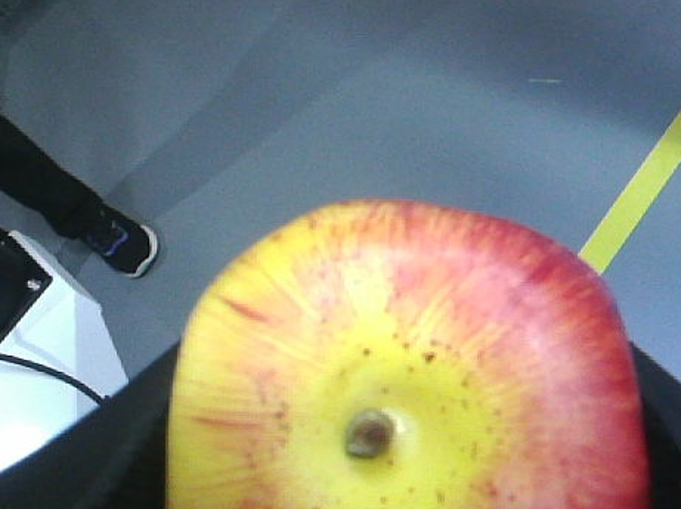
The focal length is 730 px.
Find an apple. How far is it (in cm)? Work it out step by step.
Location: (405, 403)
Edges: (173, 392), (637, 392)
Apparent span = 637 - 173 = 464 px
Real span ~ 5.7 cm
Depth = focal length * real span / apparent span = 730 * 5.7 / 464 = 9.0 cm
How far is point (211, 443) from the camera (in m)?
0.09
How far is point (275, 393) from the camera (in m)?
0.09
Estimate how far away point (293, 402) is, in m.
0.09
